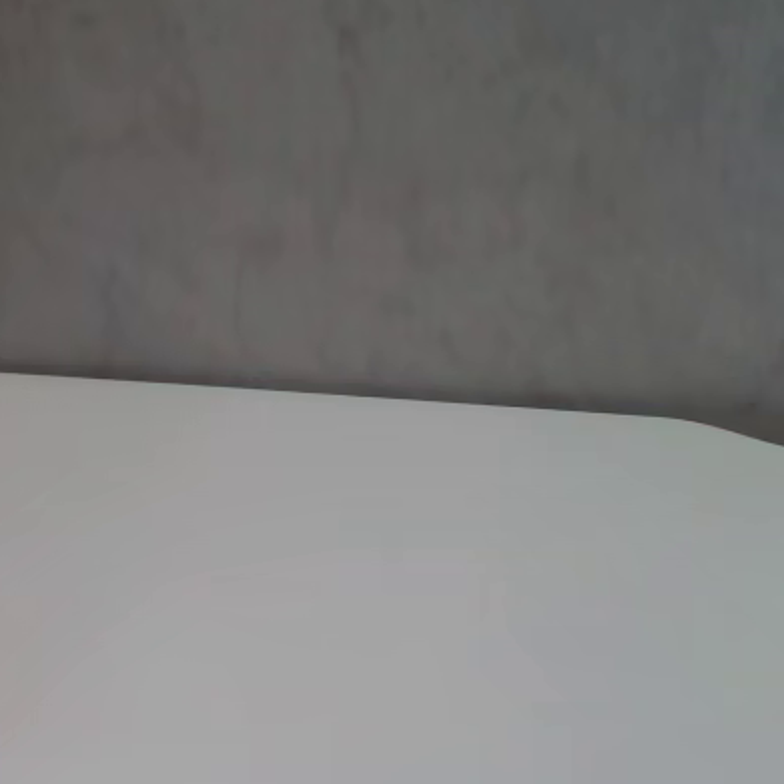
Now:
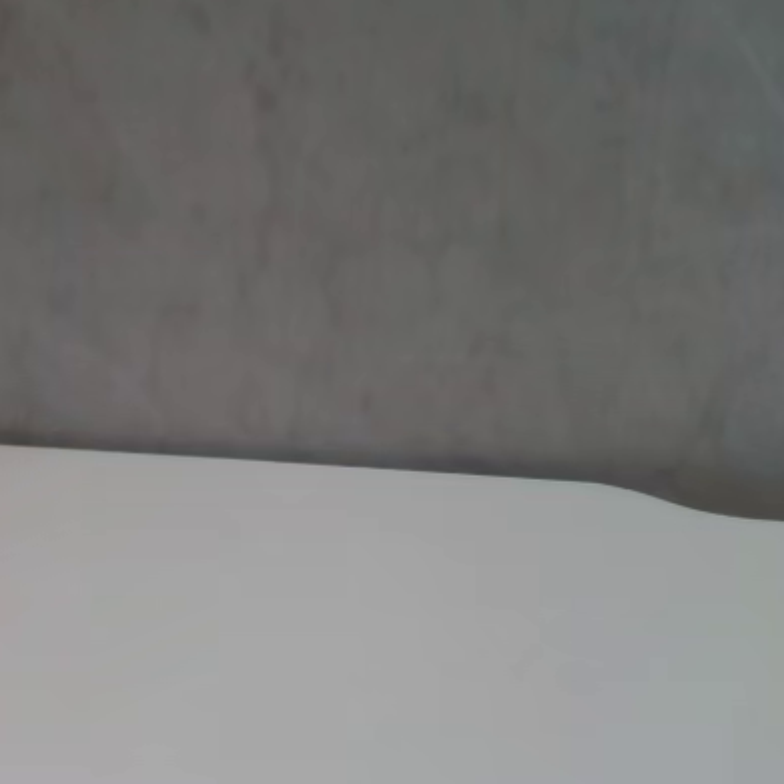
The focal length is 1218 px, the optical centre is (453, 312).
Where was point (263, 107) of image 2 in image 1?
[343, 42]
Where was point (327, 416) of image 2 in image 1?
[404, 352]
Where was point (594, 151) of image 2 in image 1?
[675, 85]
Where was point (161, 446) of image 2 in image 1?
[240, 381]
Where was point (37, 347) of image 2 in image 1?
[120, 283]
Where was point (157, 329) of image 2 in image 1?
[237, 266]
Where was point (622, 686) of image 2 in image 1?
[709, 613]
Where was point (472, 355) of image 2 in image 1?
[548, 293]
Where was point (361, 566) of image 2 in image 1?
[444, 496]
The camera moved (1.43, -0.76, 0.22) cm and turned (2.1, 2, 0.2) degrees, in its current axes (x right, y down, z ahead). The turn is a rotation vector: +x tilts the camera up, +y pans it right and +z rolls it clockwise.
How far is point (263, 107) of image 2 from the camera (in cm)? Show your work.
Match in image 1: (343, 42)
Lens distortion: small
Corrected for the turn = (343, 42) rotated by (-2.1, -2, -0.2) degrees = (300, 88)
Shift in x = 300 - 263 = 37 px
Pixels from centre = 300 - 453 = -153 px
Depth = (focal length * move right - pixels from centre * move ahead) / shift = (1218 * 1.43 - (-153) * 0.22) / 37 = (1741.74 - (-33.66)) / 37 = 1775.4 / 37 = 48.0 cm
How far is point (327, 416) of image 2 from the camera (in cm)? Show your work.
Match in image 1: (404, 352)
Lens distortion: small
Corrected for the turn = (404, 352) rotated by (-2.1, -2, -0.2) degrees = (361, 397)
Shift in x = 361 - 327 = 34 px
Pixels from centre = 361 - 453 = -92 px
Depth = (focal length * move right - pixels from centre * move ahead) / shift = (1218 * 1.43 - (-92) * 0.22) / 34 = (1741.74 - (-20.24)) / 34 = 1761.98 / 34 = 51.8 cm
